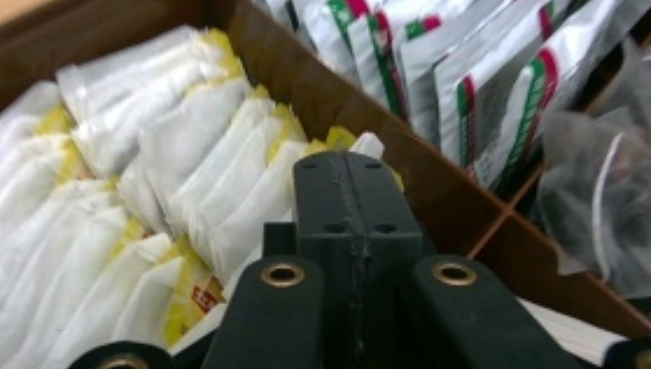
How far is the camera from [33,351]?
4.53 inches

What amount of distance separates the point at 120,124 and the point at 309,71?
0.061 m

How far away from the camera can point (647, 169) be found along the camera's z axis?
0.445ft

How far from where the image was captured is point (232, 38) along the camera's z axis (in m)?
0.181

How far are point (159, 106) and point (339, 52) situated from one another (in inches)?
2.33

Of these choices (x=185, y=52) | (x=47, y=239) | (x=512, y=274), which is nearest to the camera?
(x=47, y=239)

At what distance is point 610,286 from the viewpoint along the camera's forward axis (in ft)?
0.437

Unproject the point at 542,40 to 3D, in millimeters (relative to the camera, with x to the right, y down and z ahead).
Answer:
(76, -50, 183)

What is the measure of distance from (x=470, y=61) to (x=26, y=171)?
0.133 m

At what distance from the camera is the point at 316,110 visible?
17.3 centimetres

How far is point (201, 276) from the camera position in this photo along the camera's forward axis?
0.141 meters

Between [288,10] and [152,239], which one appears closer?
[152,239]

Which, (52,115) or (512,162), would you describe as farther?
(512,162)

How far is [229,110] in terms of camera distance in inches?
6.35

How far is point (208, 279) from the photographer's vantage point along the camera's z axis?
14.1 cm

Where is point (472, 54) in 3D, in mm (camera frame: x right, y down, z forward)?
(45, -39, 158)

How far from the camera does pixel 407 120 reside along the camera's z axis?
0.166 m

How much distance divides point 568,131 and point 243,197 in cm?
9.1

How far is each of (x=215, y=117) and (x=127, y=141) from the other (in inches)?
1.08

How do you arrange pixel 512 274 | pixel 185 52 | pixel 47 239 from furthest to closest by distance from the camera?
1. pixel 185 52
2. pixel 512 274
3. pixel 47 239

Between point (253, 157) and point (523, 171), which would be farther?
point (523, 171)

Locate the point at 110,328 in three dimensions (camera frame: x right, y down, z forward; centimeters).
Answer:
(-5.5, 3.7, 12.4)

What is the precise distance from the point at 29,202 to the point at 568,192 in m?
0.146
